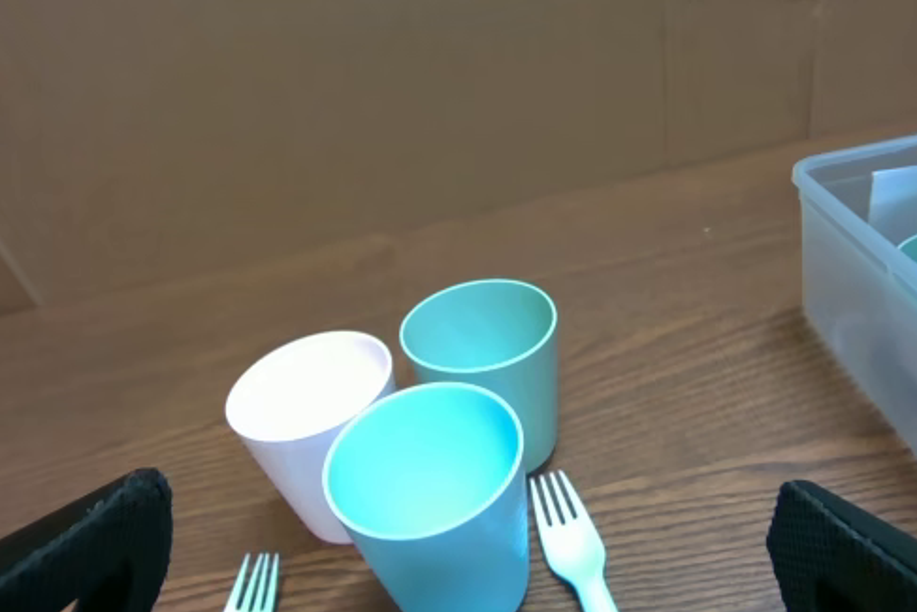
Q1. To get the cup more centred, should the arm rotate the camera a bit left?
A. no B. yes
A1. B

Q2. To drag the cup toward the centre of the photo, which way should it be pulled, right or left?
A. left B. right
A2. B

